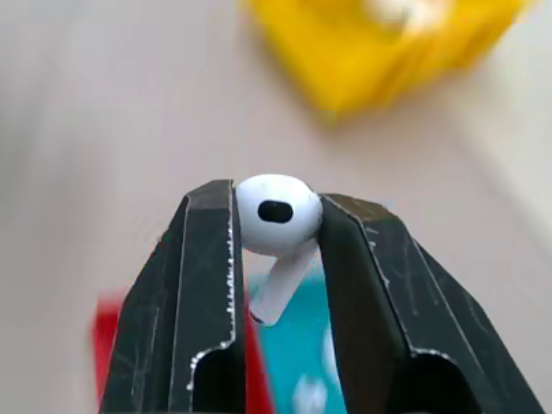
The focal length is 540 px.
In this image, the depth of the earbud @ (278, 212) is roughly 95 mm.
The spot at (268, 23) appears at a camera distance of 361 mm.
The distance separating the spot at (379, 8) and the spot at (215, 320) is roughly 407 mm.
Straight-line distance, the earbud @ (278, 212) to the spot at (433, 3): 374 mm.
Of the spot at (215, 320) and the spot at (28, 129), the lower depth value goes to the spot at (215, 320).
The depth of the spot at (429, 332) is 65 mm.
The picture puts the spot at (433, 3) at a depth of 412 mm.
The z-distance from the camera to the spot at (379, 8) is 421 mm.
